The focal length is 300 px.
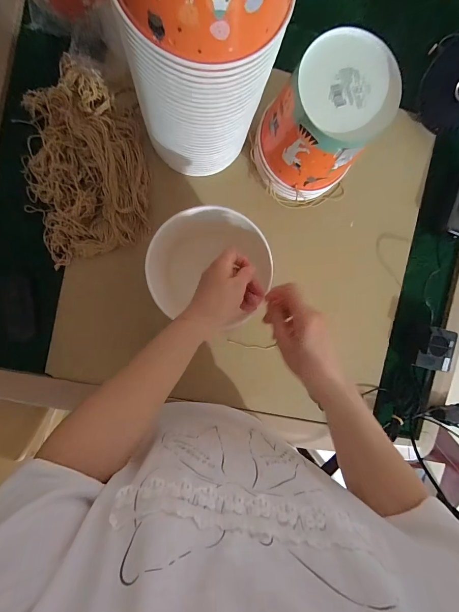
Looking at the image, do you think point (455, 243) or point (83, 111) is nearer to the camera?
point (83, 111)

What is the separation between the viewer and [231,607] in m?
0.174

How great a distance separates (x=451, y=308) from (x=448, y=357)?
10.2 cm

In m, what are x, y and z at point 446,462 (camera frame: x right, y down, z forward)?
(0.722, 0.520, 0.995)

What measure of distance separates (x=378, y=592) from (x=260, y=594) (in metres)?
0.082

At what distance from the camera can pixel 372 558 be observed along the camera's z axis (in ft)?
0.740

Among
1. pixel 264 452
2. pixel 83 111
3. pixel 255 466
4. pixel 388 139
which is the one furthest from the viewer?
pixel 388 139

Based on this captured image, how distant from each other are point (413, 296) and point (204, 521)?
0.512 meters

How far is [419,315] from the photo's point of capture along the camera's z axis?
54.3 centimetres

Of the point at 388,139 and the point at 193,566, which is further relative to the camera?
the point at 388,139

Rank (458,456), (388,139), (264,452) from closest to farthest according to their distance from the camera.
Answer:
(264,452), (388,139), (458,456)

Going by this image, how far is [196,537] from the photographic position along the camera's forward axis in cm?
21.4

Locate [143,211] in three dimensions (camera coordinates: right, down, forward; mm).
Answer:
(-138, -152, 477)

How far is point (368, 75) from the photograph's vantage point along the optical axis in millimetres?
362

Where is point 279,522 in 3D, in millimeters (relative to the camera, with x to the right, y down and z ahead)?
(41, 178, 245)

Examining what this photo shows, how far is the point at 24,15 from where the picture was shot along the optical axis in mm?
460

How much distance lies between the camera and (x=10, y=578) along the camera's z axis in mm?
180

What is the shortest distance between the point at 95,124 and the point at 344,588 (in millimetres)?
584

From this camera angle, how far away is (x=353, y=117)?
365 mm

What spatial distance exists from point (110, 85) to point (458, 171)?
0.610m

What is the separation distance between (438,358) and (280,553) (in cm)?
47.8

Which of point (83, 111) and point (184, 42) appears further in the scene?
point (83, 111)

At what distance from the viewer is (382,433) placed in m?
0.341
